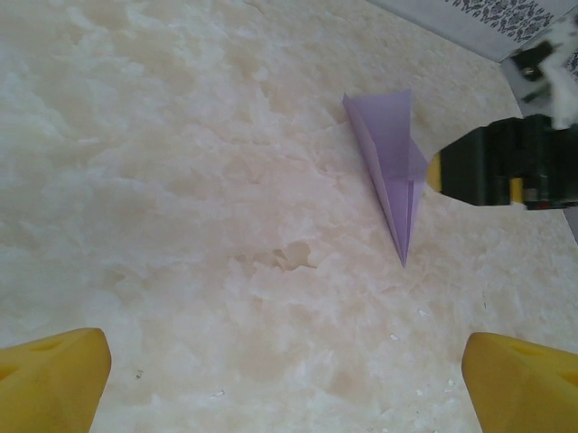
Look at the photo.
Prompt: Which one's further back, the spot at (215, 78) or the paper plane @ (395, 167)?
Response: The paper plane @ (395, 167) is the farther one.

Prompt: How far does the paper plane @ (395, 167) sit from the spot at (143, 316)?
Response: approx 12.3 inches

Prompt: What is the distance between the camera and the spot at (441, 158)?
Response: It's about 11.6 inches away.

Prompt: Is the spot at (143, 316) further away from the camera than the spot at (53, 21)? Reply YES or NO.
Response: NO.

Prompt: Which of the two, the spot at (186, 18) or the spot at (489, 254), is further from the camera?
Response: The spot at (489, 254) is further away.

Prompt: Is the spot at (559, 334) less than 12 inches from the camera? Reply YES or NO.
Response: NO.

